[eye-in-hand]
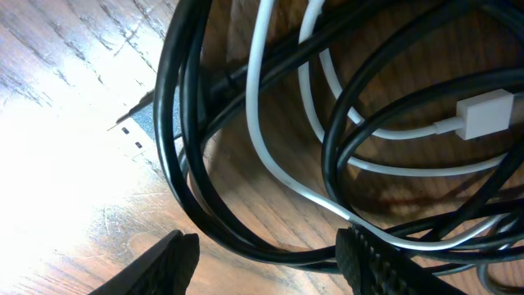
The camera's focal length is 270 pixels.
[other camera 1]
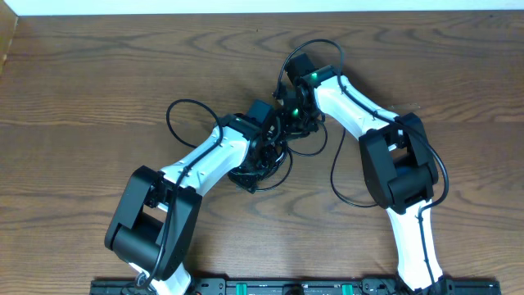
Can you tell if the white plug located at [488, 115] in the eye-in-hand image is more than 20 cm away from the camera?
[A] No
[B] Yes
A
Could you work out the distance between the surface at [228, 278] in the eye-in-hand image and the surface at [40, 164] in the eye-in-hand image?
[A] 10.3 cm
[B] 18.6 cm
A
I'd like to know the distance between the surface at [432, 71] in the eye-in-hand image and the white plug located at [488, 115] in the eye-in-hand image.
2.6 cm.
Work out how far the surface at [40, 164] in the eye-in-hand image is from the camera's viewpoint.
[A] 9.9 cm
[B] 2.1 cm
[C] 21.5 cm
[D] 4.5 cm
A
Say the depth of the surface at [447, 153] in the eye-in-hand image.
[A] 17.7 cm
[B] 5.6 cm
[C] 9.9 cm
C
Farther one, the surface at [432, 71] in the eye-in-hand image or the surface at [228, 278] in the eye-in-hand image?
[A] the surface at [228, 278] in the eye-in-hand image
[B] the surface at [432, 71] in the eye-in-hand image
A
